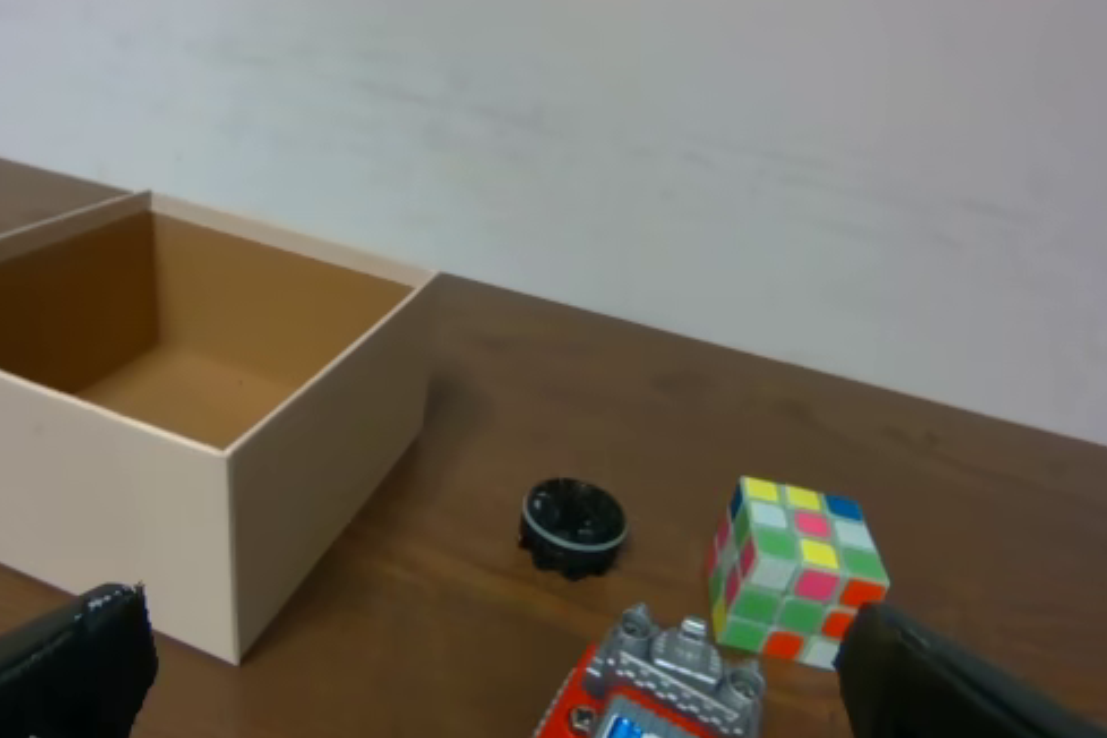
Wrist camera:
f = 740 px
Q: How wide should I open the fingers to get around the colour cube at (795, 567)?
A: about 0.075 meters
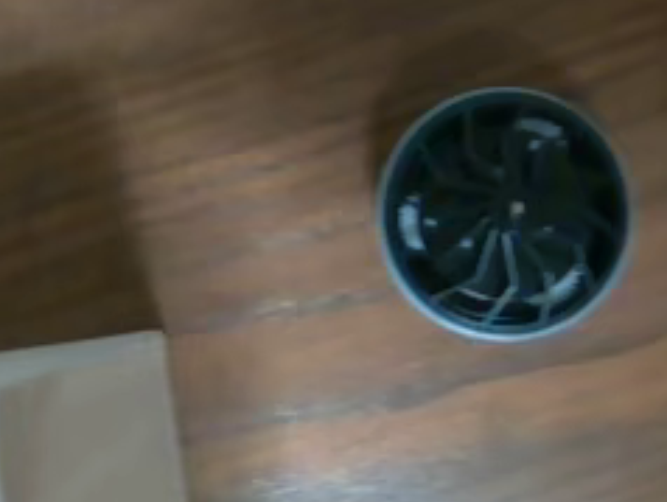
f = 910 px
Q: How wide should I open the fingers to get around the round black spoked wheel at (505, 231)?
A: about 0.050 meters
